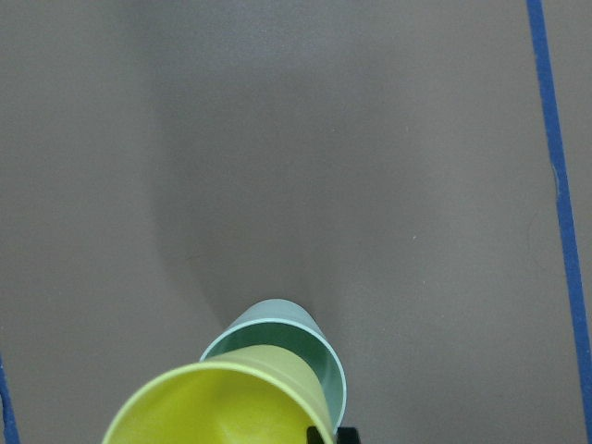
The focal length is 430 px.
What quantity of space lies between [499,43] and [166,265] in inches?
10.65

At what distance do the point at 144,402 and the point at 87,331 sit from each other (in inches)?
6.02

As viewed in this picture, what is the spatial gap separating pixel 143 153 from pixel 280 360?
168 mm

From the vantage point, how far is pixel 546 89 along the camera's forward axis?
0.942 feet

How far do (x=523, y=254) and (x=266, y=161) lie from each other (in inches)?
7.38

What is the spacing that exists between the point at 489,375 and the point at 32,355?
1.045 ft

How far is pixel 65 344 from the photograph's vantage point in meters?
0.294

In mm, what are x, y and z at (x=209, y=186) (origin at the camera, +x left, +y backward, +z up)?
(59, -289, 23)

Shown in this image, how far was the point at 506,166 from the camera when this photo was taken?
0.290 m

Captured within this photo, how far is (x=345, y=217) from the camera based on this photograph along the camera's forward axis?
0.291 m

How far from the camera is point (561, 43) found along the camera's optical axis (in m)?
0.285

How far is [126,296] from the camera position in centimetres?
29.3

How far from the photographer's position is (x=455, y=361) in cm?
29.8

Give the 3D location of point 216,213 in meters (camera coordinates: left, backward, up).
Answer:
(0.054, -0.290, 0.005)

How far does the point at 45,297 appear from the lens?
293mm

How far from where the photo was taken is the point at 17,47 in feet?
0.928

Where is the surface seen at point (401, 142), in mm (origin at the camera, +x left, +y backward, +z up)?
(-71, -289, 52)

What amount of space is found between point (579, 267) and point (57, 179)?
362 millimetres
